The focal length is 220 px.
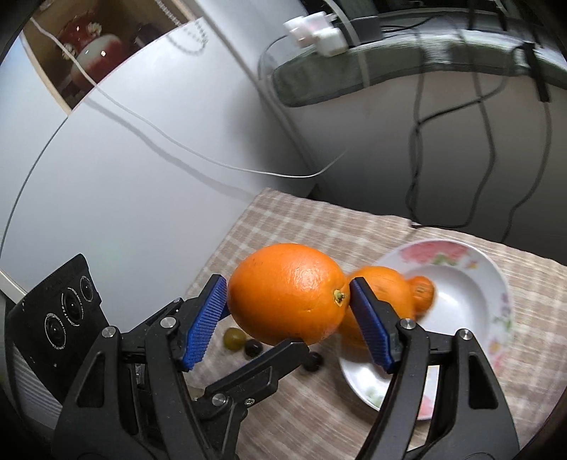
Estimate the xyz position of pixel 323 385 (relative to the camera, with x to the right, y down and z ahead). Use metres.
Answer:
(0.040, 0.176, 0.187)

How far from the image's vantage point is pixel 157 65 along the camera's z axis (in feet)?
0.825

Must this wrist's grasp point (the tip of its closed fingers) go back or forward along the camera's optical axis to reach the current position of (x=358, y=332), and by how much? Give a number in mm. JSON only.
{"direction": "forward", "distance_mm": 19}

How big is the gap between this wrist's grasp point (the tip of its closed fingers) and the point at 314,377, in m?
0.154

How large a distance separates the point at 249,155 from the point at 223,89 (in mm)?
152

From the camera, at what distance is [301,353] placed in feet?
0.285

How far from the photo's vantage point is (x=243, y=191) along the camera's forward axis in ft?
1.467

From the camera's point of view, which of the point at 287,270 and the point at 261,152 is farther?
the point at 261,152

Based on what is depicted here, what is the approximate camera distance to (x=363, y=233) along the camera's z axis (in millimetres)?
276

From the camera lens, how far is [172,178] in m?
0.338

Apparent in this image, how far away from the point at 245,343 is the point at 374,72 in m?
0.412

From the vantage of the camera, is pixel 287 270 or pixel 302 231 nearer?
pixel 287 270

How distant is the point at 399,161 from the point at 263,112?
296mm

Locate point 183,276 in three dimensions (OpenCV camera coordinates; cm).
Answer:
(-20.4, 10.6, 39.1)

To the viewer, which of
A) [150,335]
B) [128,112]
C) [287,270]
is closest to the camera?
[150,335]

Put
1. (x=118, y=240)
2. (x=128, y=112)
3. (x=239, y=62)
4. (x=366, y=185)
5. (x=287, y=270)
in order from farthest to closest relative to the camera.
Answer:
(x=366, y=185) > (x=239, y=62) > (x=118, y=240) > (x=128, y=112) > (x=287, y=270)

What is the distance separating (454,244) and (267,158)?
39.9cm

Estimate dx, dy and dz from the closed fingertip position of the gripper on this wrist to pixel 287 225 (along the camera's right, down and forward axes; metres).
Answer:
(0.002, -0.034, 0.234)

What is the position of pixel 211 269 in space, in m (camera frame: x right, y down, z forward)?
(-0.143, 0.087, 0.393)

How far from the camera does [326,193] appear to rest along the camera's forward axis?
1.978ft

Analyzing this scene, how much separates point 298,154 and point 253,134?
0.141 metres

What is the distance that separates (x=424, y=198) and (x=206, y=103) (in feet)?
1.499

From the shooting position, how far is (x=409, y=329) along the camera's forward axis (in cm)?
6.5

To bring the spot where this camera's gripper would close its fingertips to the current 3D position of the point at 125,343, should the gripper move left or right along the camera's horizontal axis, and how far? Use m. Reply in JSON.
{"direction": "left", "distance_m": 0.063}

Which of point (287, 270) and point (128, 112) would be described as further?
point (128, 112)

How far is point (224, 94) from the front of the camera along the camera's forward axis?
357mm

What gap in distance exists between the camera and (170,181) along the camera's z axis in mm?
337
